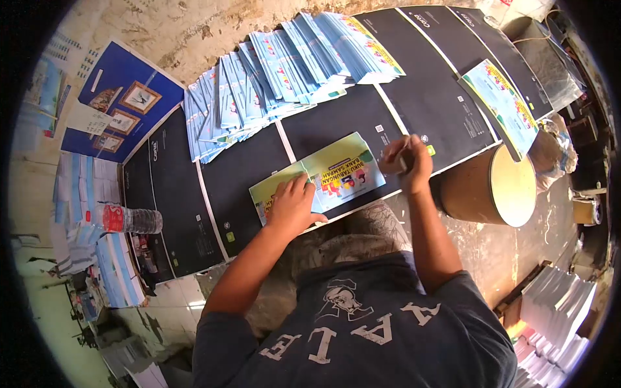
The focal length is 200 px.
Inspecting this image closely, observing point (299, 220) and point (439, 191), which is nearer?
point (299, 220)

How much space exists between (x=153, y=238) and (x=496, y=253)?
205.5cm

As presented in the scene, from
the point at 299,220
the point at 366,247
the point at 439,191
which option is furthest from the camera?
the point at 439,191

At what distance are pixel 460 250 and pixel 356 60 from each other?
128.4cm

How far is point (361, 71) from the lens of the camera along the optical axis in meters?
0.409

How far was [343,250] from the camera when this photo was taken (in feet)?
1.597

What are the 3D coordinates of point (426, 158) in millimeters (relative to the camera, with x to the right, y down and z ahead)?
(178, -56, 268)

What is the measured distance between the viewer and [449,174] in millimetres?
852

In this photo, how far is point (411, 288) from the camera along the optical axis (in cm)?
30.0

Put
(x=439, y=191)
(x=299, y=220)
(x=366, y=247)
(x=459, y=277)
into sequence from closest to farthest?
(x=459, y=277)
(x=299, y=220)
(x=366, y=247)
(x=439, y=191)

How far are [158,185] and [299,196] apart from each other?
59.5 centimetres

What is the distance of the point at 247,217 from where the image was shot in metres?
0.509

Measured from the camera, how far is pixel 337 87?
1.568ft

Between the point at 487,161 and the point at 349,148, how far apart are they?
2.142ft

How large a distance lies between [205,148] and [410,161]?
1.648ft

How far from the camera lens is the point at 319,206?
0.456 meters

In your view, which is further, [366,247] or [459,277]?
[366,247]

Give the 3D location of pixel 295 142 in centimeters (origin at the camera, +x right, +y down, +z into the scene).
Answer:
(-3.7, -13.1, 49.5)

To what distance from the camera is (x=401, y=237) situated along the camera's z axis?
0.462 metres

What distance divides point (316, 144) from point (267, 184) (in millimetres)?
154

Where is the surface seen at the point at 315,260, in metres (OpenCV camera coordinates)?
(0.011, 0.171, 0.500)

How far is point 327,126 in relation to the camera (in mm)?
482
